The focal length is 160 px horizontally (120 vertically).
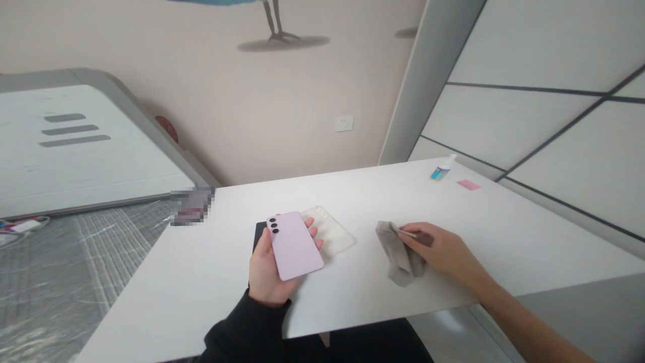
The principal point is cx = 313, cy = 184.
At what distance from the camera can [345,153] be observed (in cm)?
102.3

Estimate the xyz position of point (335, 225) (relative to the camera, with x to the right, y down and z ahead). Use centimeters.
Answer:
(5.2, 12.7, 37.0)

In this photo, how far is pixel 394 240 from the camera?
1.039 ft

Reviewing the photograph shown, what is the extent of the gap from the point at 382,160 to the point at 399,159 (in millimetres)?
112

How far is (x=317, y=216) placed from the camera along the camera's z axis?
39.3cm

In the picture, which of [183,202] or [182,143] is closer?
[183,202]

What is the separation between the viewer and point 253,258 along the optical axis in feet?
0.778

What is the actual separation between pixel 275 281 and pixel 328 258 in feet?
0.388

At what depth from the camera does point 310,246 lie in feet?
0.891

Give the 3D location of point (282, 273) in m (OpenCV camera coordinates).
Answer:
(-0.044, 0.172, 0.233)

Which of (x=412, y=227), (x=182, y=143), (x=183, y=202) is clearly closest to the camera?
(x=412, y=227)

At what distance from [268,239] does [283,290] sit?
0.304 ft

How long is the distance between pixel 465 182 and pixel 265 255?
1.861 feet

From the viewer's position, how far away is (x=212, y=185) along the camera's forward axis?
832mm

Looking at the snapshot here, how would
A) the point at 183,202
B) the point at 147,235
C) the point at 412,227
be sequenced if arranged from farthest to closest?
the point at 147,235
the point at 183,202
the point at 412,227

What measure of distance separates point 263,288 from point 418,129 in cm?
89.8

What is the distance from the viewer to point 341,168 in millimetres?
1075

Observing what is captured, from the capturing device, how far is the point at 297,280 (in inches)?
9.76

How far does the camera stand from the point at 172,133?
684mm

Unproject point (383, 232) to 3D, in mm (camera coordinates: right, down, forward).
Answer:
(149, 135, 337)

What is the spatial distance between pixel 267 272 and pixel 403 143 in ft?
2.985
